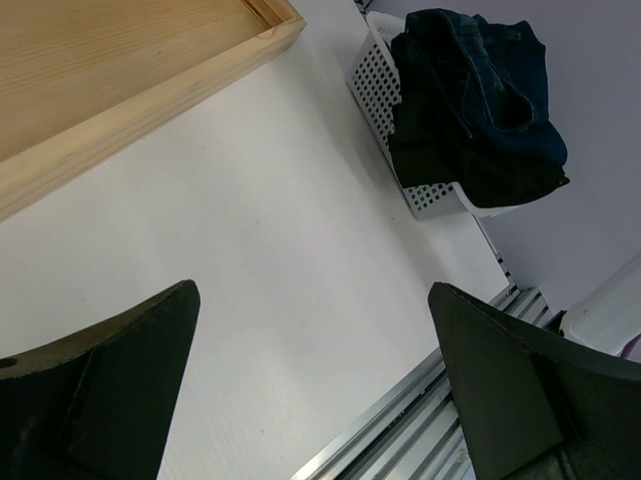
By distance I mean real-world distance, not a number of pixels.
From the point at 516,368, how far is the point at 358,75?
624 millimetres

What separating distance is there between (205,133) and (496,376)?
1.347 feet

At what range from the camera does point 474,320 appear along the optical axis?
111mm

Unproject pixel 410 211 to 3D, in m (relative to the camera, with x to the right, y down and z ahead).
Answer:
(0.142, -0.045, 0.632)

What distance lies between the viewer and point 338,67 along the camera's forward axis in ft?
2.218

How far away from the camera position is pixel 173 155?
0.403 metres

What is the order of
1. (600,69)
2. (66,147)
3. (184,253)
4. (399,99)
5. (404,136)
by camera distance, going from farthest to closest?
1. (600,69)
2. (399,99)
3. (404,136)
4. (184,253)
5. (66,147)

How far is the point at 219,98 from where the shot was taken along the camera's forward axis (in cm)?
47.5

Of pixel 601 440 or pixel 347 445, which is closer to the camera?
pixel 601 440

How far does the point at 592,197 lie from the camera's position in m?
0.705

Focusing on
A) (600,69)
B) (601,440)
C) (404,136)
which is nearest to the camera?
(601,440)

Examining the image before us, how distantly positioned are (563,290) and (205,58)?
0.752 m

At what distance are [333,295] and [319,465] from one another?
17.3 centimetres

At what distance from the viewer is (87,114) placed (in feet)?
1.182

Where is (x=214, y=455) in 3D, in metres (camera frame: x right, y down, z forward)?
(-0.084, 0.171, 0.313)

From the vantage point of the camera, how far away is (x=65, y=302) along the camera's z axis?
294 millimetres

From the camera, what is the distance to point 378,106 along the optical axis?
61.9 centimetres

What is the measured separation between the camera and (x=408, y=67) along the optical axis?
1.759ft

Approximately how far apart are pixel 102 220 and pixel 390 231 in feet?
1.225

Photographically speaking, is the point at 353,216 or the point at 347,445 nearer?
the point at 347,445

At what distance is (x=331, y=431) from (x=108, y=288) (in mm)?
243

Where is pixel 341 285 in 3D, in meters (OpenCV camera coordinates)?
(0.025, 0.053, 0.474)

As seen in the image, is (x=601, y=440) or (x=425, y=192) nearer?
(x=601, y=440)
